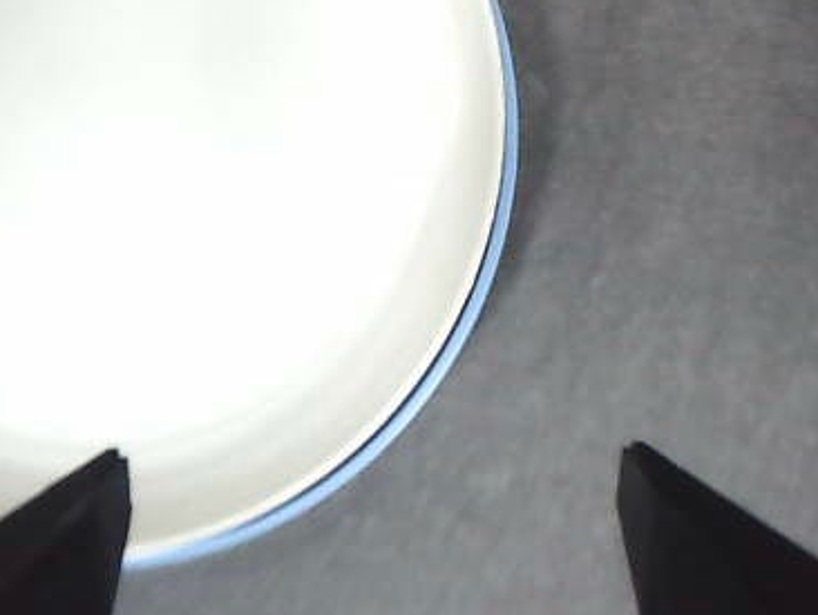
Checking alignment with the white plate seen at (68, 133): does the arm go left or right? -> Left.
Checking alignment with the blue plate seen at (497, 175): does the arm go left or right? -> Right.
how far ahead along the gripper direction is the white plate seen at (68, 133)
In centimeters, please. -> 15.4 cm.
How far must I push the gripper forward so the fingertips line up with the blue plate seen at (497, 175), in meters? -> 0.119 m.
